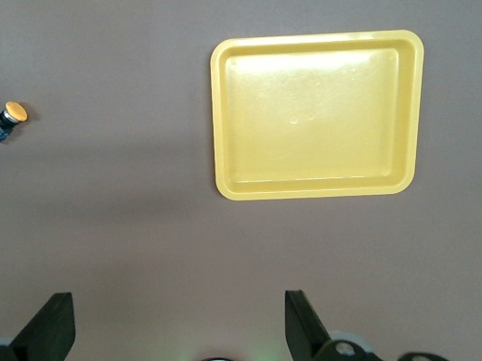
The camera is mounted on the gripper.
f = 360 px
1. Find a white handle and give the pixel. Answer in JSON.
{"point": null}
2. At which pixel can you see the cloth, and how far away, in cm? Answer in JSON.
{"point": null, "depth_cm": null}
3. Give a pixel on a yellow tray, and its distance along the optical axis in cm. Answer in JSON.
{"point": [226, 120], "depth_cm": 60.5}
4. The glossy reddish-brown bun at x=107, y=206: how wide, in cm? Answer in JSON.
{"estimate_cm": null}
